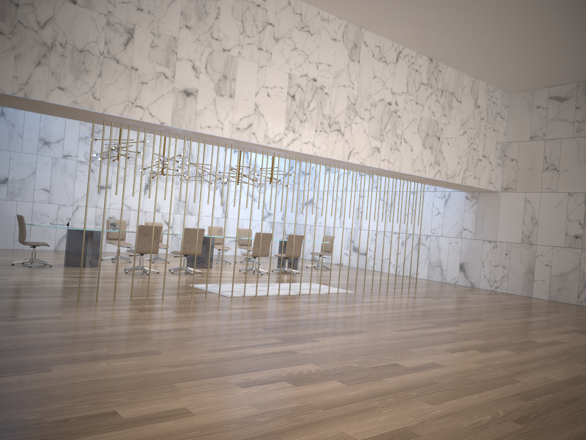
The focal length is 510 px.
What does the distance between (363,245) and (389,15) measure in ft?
28.6

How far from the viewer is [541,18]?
840cm

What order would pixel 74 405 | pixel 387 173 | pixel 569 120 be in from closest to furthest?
pixel 74 405 → pixel 387 173 → pixel 569 120

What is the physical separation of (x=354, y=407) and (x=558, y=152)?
10.3m

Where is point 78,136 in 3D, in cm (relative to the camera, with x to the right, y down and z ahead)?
(-591, -231, 1400)

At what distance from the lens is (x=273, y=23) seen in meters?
8.17

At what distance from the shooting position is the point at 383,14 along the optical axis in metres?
8.76

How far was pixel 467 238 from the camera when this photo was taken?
13.5 m

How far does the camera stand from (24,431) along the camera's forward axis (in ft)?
9.36

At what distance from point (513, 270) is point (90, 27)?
10616mm

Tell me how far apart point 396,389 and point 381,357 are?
3.31 ft

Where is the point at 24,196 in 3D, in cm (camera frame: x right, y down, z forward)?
(-699, -60, 1323)

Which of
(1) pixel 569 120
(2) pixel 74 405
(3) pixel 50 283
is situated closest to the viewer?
(2) pixel 74 405

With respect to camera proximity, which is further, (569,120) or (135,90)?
(569,120)

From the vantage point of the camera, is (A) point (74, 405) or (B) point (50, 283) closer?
(A) point (74, 405)

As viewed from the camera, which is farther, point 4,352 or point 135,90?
point 135,90

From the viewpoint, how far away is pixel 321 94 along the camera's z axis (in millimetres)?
8877

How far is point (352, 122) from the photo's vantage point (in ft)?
30.8

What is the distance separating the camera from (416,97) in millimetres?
10519

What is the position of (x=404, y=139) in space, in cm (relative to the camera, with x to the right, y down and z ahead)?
(227, -164, 1035)

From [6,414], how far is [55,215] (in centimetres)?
1172

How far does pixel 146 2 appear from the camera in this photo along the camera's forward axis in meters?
6.84

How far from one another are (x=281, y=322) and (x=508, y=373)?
9.06 feet
